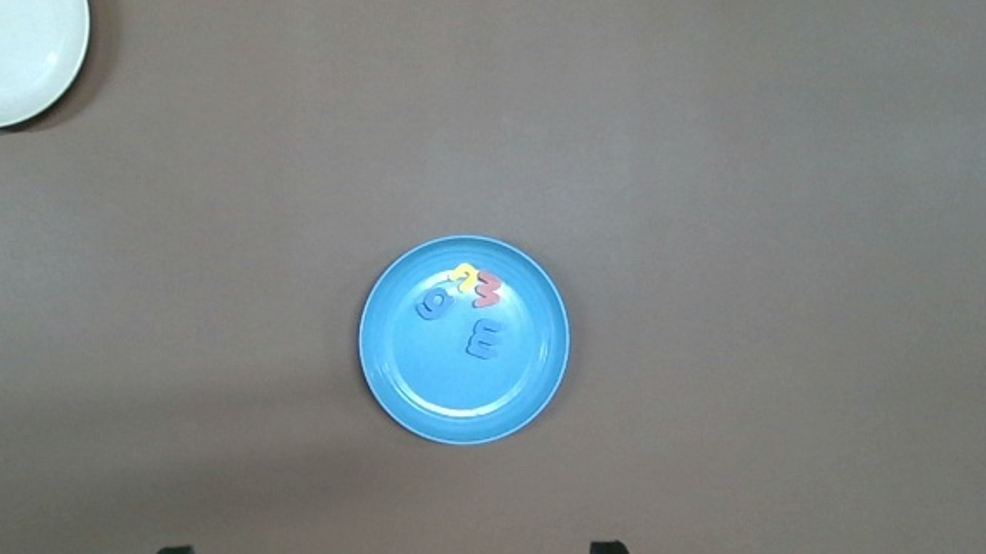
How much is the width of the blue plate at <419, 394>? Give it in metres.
roughly 0.199 metres
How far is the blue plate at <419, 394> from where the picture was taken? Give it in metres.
roughly 0.643 metres
